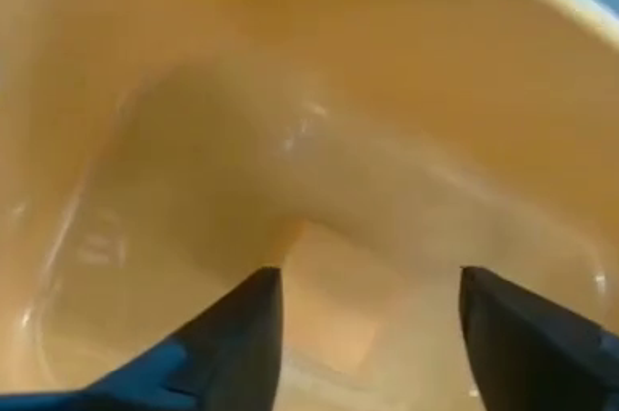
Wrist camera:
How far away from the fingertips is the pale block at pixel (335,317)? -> 5.2 centimeters
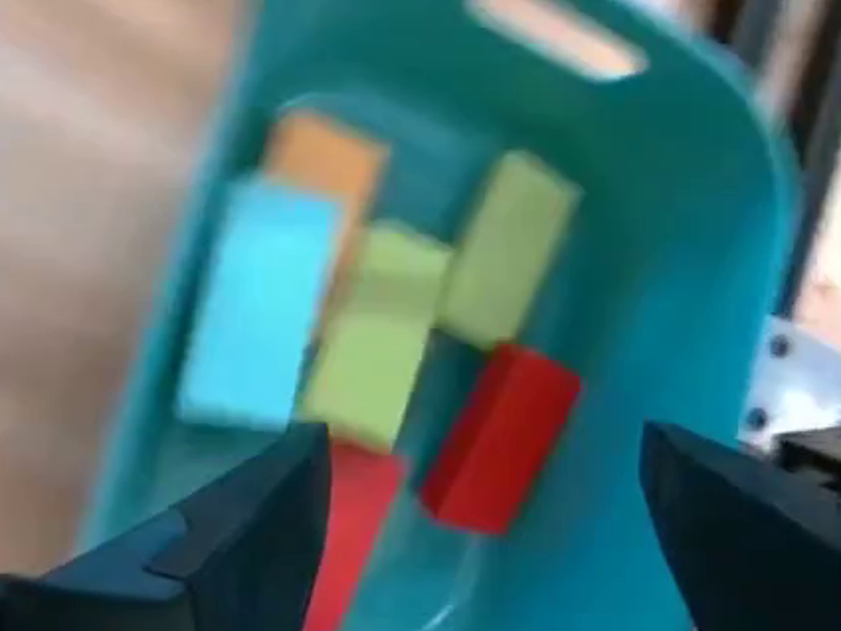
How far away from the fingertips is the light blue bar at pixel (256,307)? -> 7.8 centimeters
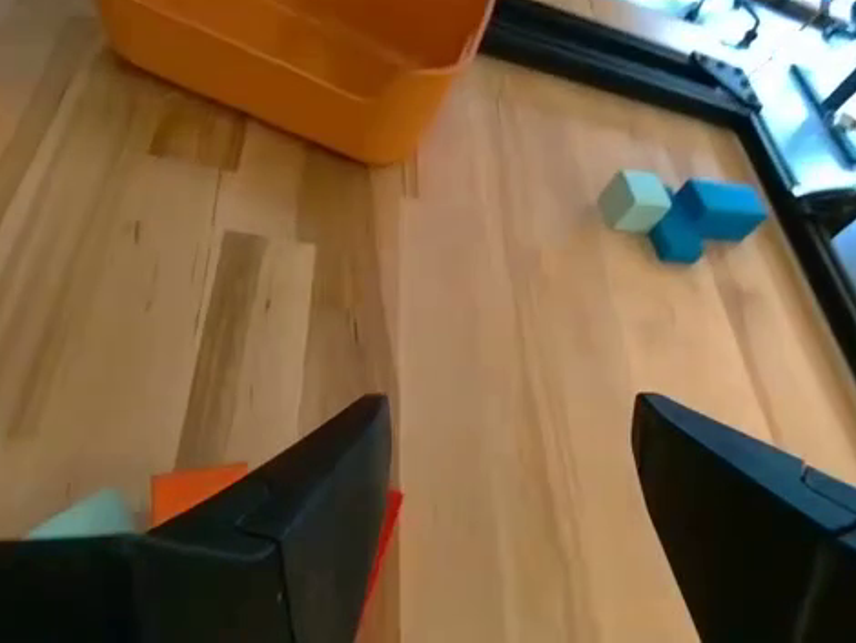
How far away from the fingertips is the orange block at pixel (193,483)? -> 13.6 centimeters
